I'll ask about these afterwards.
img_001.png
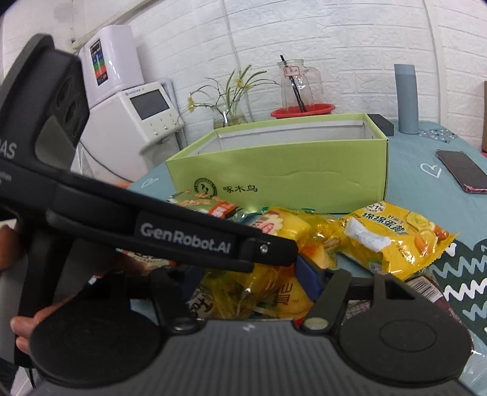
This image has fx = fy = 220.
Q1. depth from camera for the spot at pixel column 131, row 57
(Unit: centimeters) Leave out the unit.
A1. 65

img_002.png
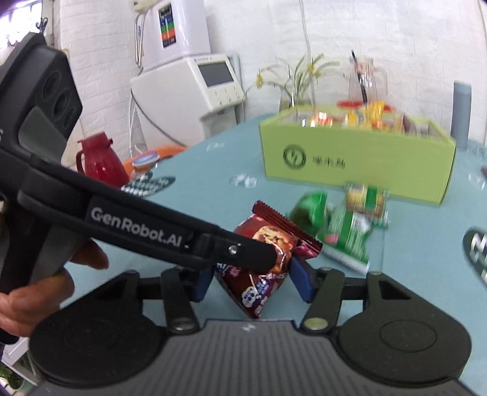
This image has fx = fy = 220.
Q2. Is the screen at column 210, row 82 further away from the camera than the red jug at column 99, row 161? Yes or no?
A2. yes

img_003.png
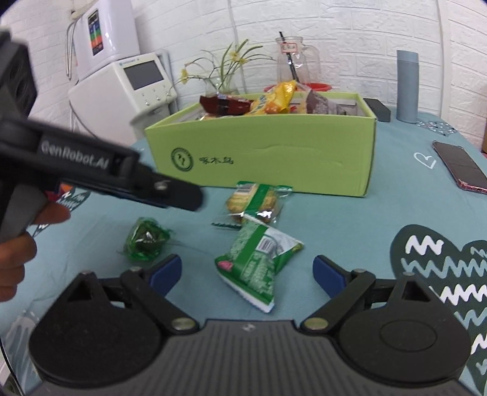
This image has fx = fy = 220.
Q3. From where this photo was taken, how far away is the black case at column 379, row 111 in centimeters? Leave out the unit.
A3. 44

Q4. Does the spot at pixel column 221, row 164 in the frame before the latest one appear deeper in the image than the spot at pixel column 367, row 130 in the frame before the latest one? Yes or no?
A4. yes

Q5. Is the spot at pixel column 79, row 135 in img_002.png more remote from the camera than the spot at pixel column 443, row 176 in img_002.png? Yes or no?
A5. yes

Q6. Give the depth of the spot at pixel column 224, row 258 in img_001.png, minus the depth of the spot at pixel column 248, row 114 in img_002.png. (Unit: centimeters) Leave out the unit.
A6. -84

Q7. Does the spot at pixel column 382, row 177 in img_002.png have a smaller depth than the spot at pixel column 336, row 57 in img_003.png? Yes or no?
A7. yes

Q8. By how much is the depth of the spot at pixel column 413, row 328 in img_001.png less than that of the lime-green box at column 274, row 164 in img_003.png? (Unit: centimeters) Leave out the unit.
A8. 20

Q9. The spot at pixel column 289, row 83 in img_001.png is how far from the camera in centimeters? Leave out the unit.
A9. 59

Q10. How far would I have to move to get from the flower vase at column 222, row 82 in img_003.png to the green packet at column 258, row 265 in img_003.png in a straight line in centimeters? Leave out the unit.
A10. 61

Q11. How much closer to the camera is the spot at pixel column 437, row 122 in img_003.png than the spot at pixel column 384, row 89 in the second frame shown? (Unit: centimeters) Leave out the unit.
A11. 9

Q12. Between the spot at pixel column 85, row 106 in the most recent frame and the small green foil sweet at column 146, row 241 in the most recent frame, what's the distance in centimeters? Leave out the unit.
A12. 89

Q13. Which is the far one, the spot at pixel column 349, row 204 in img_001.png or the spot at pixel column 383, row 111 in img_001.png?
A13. spot at pixel column 383, row 111 in img_001.png

